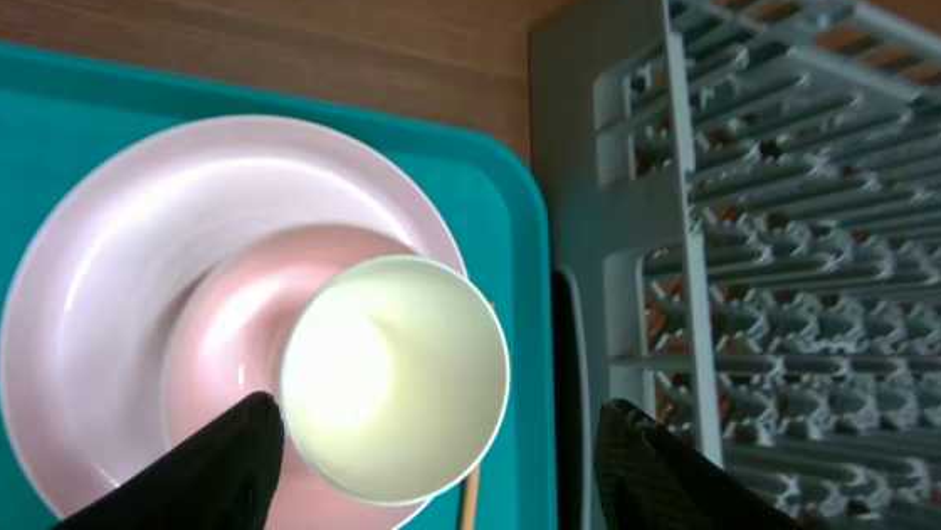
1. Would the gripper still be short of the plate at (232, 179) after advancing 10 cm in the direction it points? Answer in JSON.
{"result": true}
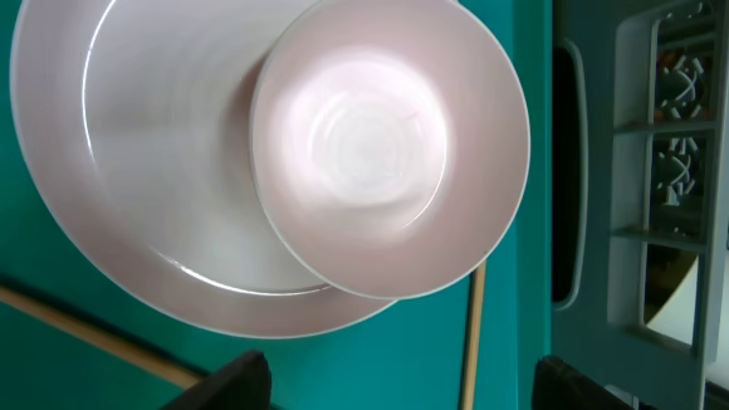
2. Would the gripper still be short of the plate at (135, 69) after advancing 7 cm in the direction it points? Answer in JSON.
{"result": true}
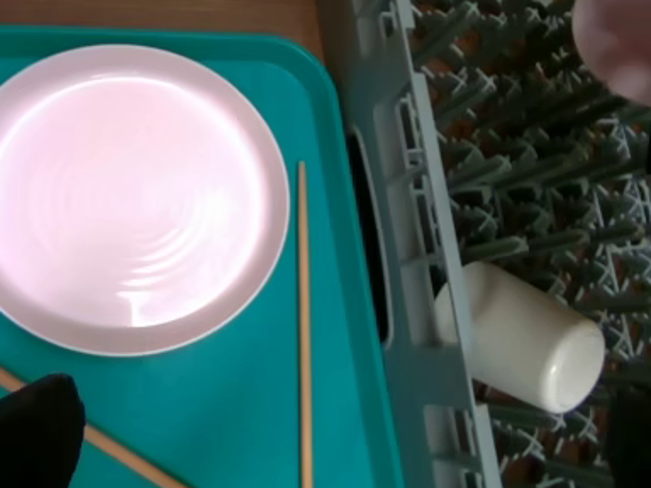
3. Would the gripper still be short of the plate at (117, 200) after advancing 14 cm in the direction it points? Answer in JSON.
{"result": true}
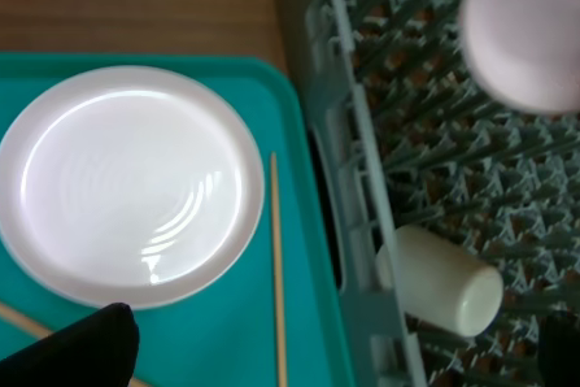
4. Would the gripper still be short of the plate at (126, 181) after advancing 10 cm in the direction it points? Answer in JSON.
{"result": true}
